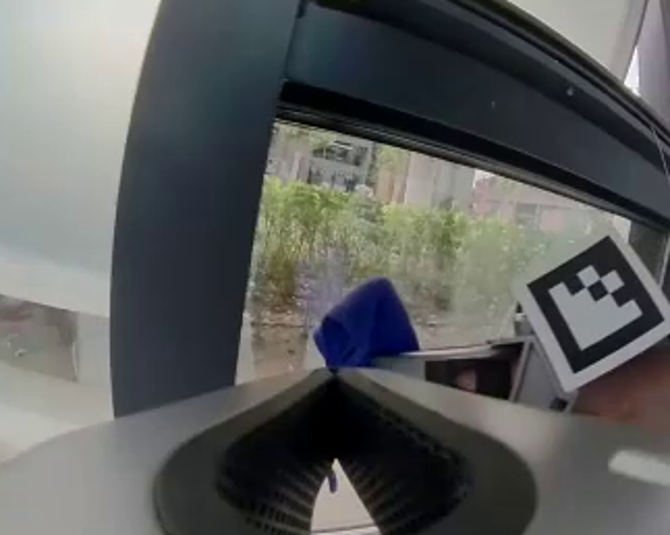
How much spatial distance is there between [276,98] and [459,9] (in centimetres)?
16.9

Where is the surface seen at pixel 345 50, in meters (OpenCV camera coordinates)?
(0.007, -0.152, 0.188)

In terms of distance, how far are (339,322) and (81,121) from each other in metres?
0.261

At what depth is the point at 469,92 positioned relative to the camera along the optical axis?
0.220m

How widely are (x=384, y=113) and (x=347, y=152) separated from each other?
3.96 inches

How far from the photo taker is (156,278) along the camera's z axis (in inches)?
6.45

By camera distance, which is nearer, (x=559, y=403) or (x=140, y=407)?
(x=559, y=403)

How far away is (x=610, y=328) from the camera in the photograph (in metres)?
0.117

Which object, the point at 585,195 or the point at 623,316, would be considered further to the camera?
the point at 585,195

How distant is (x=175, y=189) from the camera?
0.152 meters

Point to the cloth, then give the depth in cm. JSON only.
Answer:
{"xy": [364, 320], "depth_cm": 22.1}

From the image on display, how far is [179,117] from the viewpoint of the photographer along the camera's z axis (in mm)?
141

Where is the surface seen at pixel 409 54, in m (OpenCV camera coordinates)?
(0.057, -0.160, 0.200)

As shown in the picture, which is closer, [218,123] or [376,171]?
[218,123]

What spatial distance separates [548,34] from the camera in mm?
211

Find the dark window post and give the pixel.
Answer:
[241,108]

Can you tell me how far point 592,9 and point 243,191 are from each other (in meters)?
0.869

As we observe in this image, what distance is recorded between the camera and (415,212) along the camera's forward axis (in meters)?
0.367

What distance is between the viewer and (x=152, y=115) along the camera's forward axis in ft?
0.448
